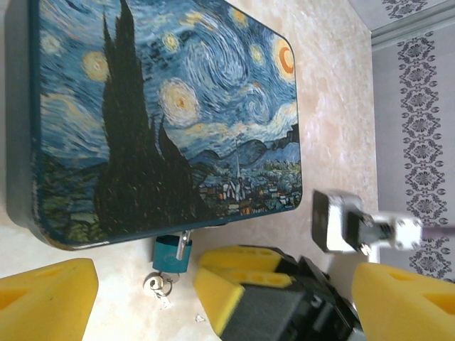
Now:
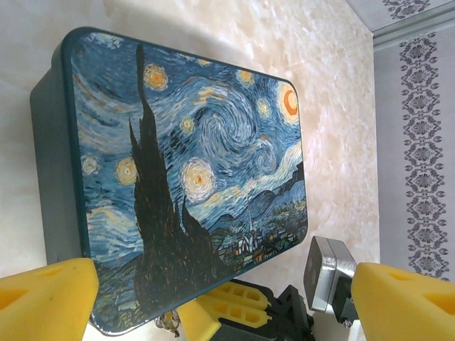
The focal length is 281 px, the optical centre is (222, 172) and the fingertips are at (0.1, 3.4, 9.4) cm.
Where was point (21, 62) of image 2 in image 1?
out of view
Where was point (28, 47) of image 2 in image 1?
out of view
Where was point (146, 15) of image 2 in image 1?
out of view
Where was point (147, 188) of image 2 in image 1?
[119, 92]
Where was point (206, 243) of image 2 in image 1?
[186, 175]
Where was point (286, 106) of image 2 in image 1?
[282, 62]
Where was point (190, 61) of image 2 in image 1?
out of view
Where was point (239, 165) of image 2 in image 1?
[228, 103]
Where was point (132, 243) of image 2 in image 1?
[95, 147]
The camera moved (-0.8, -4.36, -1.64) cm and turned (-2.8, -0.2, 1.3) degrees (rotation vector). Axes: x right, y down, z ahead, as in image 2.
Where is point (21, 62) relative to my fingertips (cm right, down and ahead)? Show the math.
Same point in image 1: out of view, so can't triangulate
Estimated depth ~ 15.9 cm
Right of the camera ~ -11.6 cm
Down from the camera ~ -6.4 cm
From the fingertips = (right, down, depth) - fingertips = (-11.6, -6.4, 15.9) - (0.1, 3.4, 9.4) = (-11.7, -9.8, 6.5) cm
Between the fingers? no
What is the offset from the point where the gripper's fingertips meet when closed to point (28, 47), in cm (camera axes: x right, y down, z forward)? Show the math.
Same point in image 1: out of view, so can't triangulate
Estimated depth ~ 16.1 cm
Right of the camera ~ -11.3 cm
Down from the camera ~ -7.3 cm
From the fingertips = (right, down, depth) - fingertips = (-11.3, -7.3, 16.1) - (0.1, 3.4, 9.4) = (-11.4, -10.7, 6.7) cm
Between the fingers? no
